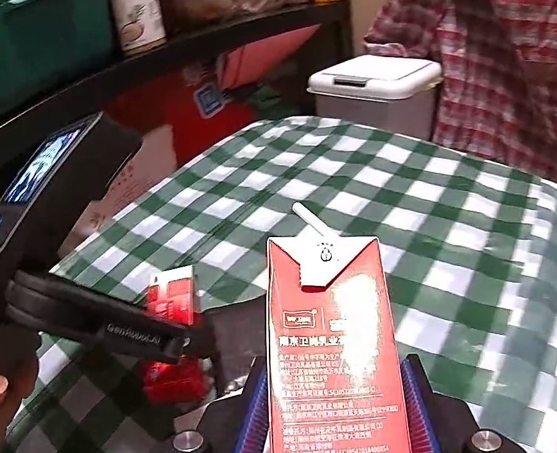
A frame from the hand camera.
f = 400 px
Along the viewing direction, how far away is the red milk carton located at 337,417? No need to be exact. Depth: 9 cm.
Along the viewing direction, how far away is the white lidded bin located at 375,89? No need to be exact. Depth: 61 cm.
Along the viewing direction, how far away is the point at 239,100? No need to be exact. Depth: 74 cm.
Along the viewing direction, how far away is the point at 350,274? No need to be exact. Depth: 12 cm.
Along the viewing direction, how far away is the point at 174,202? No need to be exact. Depth: 44 cm.
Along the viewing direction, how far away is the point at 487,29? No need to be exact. Depth: 60 cm.
